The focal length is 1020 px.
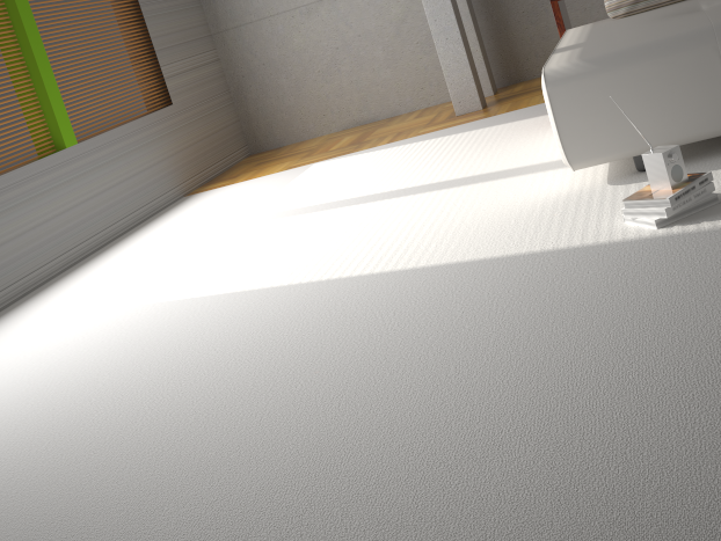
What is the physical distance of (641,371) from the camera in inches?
95.5

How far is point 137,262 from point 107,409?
7.75ft

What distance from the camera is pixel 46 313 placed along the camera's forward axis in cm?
508

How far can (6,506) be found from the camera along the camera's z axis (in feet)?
9.33

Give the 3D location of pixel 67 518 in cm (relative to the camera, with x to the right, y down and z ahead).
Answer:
(-73, 61, 265)

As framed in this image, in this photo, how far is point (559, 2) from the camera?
5515 millimetres

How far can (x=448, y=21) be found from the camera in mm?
7070

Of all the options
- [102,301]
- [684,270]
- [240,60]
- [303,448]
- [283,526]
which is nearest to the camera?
[283,526]

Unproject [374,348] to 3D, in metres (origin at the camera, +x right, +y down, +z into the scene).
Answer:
(0.04, 0.23, 3.14)

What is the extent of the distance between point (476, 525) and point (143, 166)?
5513 millimetres

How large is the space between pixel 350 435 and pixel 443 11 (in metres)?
5.02

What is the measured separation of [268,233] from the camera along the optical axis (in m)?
5.30

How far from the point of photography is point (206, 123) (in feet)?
26.8

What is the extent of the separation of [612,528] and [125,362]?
2.35 metres

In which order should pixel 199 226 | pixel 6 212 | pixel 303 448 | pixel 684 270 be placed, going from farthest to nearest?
1. pixel 199 226
2. pixel 6 212
3. pixel 684 270
4. pixel 303 448

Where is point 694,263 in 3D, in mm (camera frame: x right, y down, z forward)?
(963, -22, 2981)

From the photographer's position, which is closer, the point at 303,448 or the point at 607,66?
the point at 303,448

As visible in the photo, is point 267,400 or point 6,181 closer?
point 267,400

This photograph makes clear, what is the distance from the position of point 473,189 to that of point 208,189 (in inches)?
127

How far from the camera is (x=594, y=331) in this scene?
2.73 m

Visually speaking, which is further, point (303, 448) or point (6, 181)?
point (6, 181)

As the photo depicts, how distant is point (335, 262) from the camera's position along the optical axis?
4.29m

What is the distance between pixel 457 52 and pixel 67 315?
351 cm
